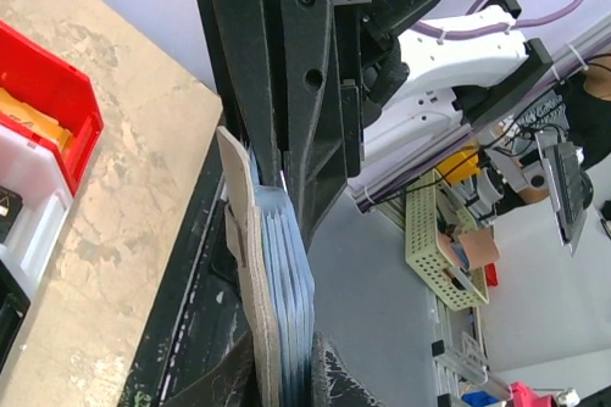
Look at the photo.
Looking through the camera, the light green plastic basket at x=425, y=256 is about ninety-seven centimetres away.
